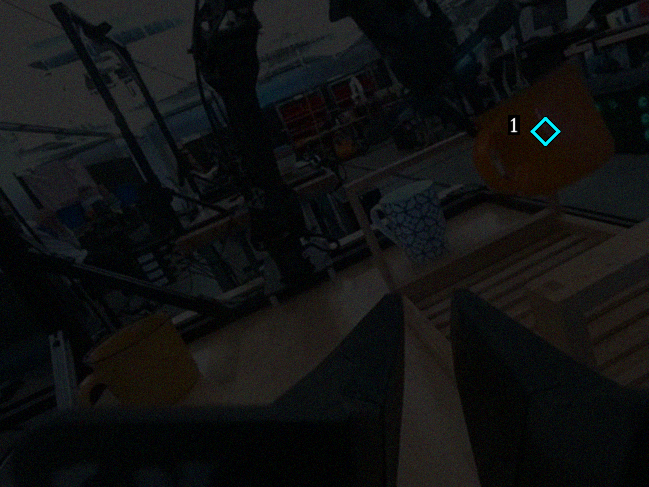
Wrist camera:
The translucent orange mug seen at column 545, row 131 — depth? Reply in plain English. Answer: Approximately 39.9 centimetres.
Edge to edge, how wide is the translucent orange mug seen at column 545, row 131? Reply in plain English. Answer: Close to 12.6 centimetres.
